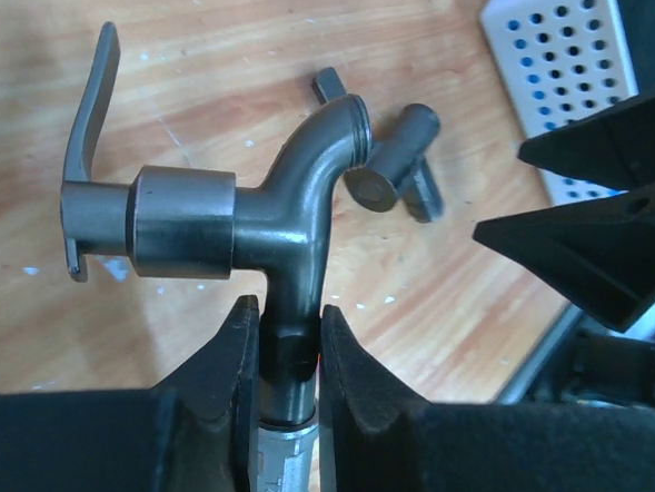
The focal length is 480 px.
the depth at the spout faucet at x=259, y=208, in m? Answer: 0.117 m
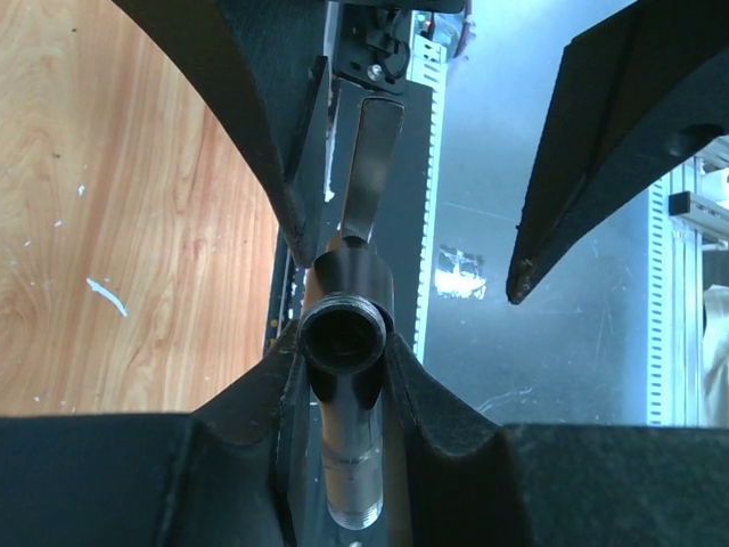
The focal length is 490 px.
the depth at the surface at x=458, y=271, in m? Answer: 0.464 m
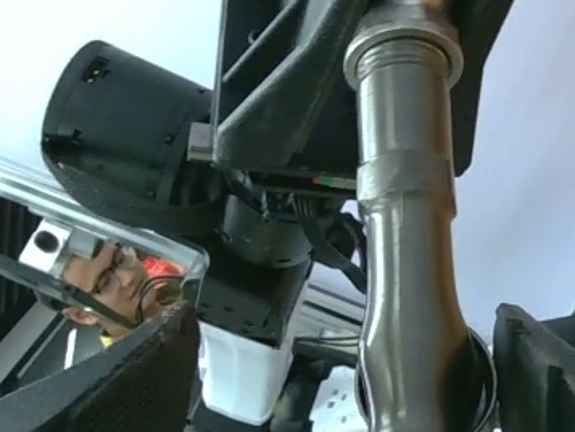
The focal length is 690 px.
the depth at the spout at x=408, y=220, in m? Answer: 0.132 m
